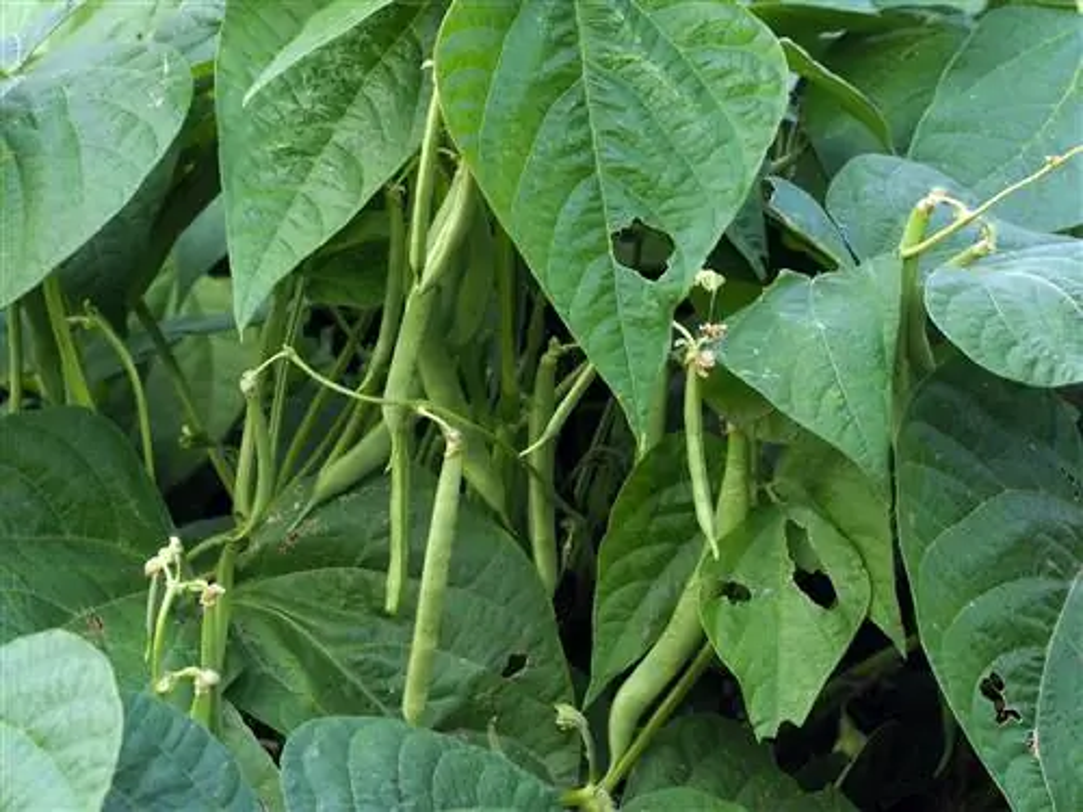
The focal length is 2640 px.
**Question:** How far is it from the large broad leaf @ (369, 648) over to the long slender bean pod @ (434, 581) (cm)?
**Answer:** Roughly 7 centimeters in a straight line.

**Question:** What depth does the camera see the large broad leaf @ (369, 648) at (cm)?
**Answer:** About 103 centimeters.

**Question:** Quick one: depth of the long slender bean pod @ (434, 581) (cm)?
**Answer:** I'd say 97 centimeters.

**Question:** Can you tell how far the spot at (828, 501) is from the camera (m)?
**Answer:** Looks like 0.99 meters.

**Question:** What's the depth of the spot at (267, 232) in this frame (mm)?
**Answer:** 963 millimeters or so.

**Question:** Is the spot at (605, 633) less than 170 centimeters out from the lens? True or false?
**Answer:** True.

